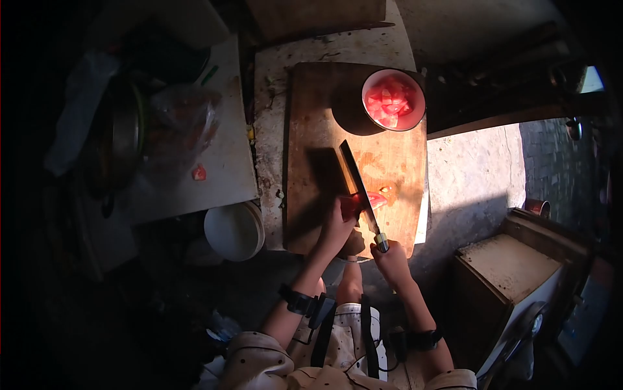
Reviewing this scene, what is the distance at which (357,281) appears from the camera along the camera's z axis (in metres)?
0.80

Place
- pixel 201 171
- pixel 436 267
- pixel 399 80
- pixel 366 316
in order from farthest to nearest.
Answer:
pixel 436 267
pixel 366 316
pixel 201 171
pixel 399 80

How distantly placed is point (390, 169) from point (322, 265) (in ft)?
0.89

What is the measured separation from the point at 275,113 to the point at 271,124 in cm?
3.1

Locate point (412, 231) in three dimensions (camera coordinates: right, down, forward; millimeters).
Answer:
(248, 81, 480)

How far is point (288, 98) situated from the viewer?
43.9 centimetres

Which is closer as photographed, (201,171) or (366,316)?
(201,171)

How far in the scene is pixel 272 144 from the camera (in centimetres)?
47.1

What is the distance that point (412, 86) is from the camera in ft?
1.13

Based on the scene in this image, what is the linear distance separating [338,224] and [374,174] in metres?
0.16

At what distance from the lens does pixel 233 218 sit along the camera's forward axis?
4.168ft

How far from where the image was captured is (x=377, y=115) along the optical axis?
38.0 centimetres

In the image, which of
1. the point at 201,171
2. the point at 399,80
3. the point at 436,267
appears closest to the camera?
the point at 399,80

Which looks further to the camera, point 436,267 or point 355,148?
point 436,267

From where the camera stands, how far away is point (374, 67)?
0.40m

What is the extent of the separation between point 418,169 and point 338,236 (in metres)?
0.27

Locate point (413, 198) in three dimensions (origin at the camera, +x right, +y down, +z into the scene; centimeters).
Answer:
(23.7, -0.6, 46.2)

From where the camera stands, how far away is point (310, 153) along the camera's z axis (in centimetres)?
44.9

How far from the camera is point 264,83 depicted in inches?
17.45

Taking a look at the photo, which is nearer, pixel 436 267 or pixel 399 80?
pixel 399 80

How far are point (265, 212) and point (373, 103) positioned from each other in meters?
0.37

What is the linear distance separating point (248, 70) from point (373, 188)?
18.33 inches

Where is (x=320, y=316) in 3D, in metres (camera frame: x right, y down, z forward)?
(0.004, 0.216, 0.328)
